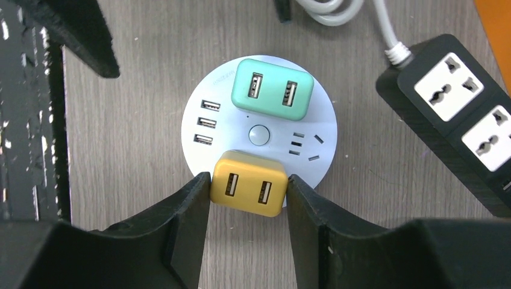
If this photo were mirrored by mistake, on which side of the black power strip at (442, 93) would the teal plug at (272, 88) appear, left or right? right
Suppose someone nudged the black power strip farther from the gripper. In the camera's view, would it shift right or left? right
